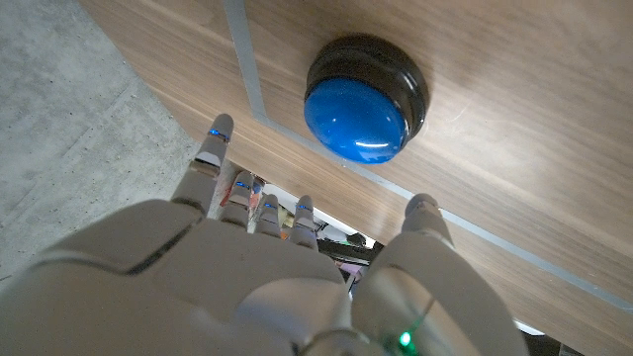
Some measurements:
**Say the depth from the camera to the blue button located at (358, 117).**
13.5 cm

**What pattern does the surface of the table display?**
Wood grain

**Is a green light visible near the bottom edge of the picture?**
Yes, a green light is visible near the bottom edge.

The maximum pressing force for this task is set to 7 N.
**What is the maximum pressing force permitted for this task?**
The maximum pressing force permitted is 7 N.

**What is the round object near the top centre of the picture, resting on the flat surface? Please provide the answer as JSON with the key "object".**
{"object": "push button"}

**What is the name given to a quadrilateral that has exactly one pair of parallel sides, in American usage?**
A trapezoid

